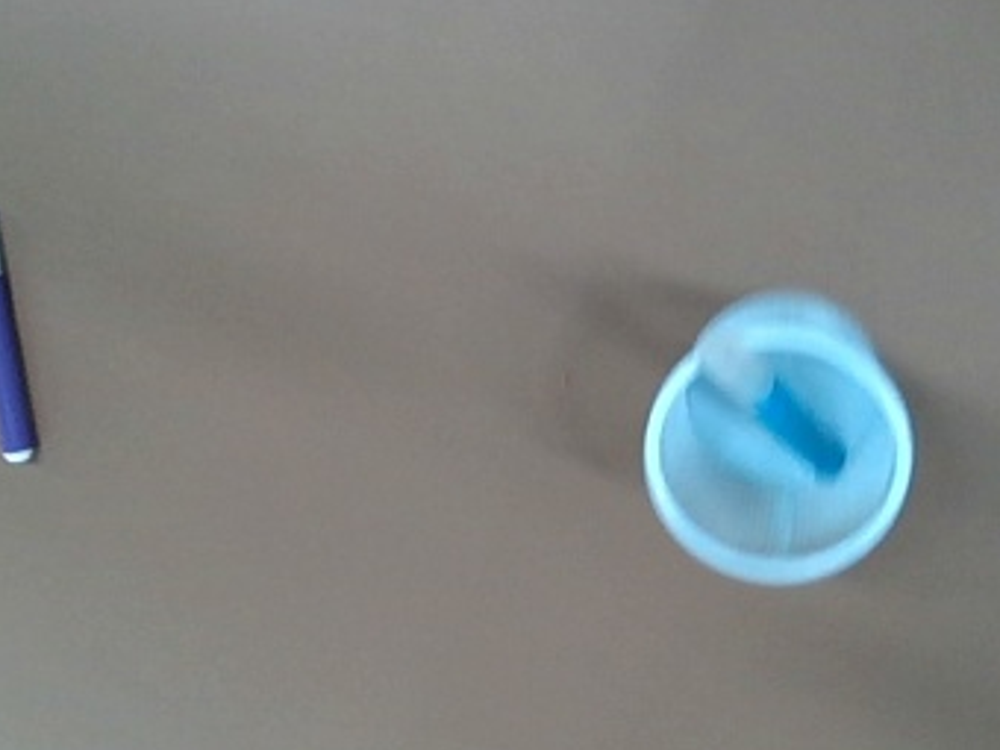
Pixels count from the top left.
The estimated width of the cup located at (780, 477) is 9 centimetres.
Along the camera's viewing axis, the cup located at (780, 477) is 48 centimetres out.
